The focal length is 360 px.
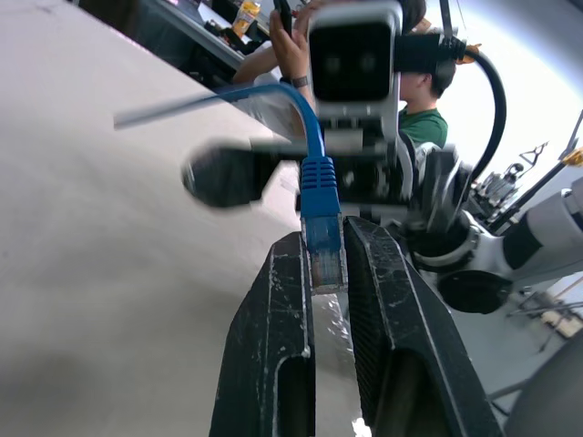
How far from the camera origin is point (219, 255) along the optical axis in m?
0.27

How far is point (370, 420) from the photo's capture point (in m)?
0.07

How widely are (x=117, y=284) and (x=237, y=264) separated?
0.312 feet

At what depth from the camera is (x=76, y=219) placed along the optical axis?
212 mm

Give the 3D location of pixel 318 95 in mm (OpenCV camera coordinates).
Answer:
(14, -65, 188)

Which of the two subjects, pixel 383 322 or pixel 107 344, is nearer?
pixel 383 322

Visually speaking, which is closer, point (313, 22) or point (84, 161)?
point (313, 22)

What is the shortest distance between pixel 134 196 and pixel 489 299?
1.032ft

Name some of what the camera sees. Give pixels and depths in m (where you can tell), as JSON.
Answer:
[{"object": "blue plug", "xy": [321, 238], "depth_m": 0.090}, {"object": "person", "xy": [421, 123]}]

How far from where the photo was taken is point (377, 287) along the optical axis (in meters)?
0.07

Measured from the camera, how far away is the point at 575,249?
0.921 feet

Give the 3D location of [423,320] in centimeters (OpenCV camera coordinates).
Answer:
(2.3, 1.7, 6.1)

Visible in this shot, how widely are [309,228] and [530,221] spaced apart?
0.30 metres

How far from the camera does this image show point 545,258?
29.5cm

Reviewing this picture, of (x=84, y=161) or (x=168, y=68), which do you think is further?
(x=168, y=68)

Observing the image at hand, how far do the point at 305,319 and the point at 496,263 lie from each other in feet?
1.03

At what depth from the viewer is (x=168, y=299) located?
0.21 m

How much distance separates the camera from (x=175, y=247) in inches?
9.64
